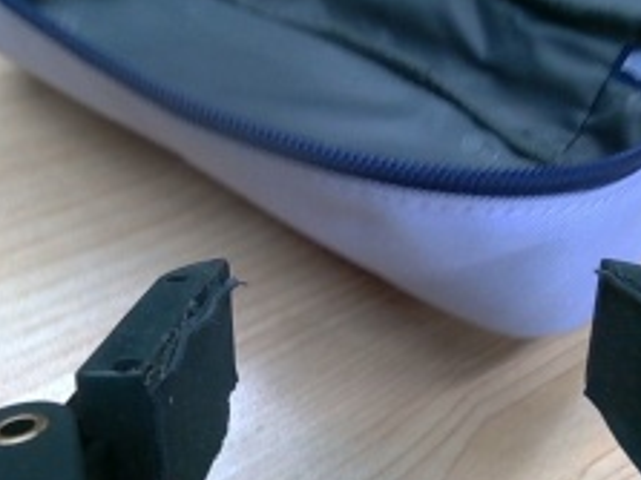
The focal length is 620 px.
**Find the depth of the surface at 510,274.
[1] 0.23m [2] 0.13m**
2

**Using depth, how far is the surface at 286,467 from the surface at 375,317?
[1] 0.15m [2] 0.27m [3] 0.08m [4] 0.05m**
4

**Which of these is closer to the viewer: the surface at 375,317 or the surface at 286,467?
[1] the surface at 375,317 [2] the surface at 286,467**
2

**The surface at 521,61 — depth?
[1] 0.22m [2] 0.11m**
1

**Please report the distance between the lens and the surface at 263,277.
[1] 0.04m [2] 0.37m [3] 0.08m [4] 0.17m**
4

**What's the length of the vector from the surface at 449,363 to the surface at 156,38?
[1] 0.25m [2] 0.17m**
2

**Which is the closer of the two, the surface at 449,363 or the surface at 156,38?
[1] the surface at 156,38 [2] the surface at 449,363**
2

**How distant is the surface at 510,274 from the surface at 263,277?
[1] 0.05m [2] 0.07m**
2

